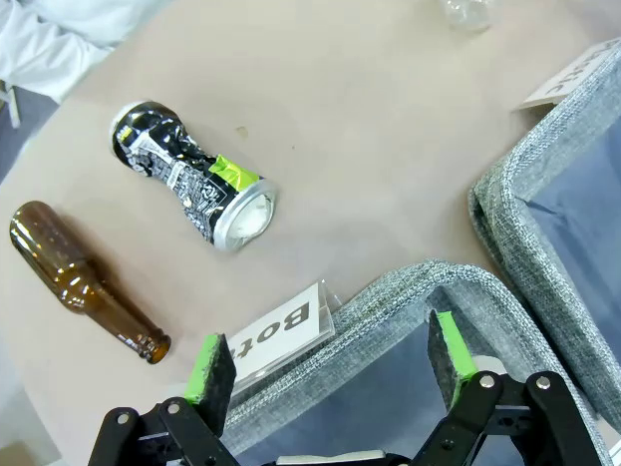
estimated depth of the spot at (256,12): 0.28 m
depth diff the spot at (501,113) - the spot at (177,399): 0.15 m
the spot at (274,188) depth estimate: 0.26 m
which nearer the spot at (544,99) or the spot at (12,254): the spot at (544,99)
camera range to the spot at (169,163): 0.23 m
the spot at (501,113) to the spot at (544,99) dist: 0.04 m
distance from the spot at (12,254) to the spot at (177,399): 0.36 m
spatial distance the spot at (256,12) to the spot at (274,188): 0.17 m
